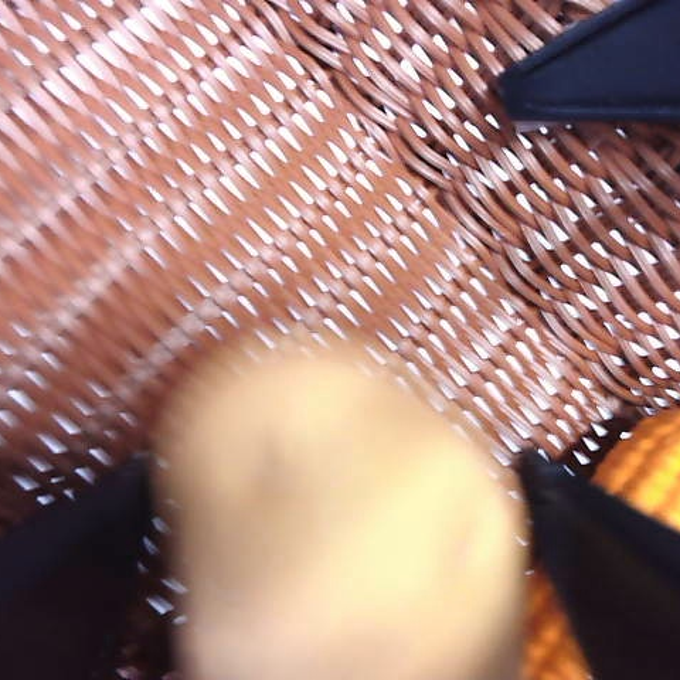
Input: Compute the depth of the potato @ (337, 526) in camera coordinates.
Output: About 10.9 centimeters.
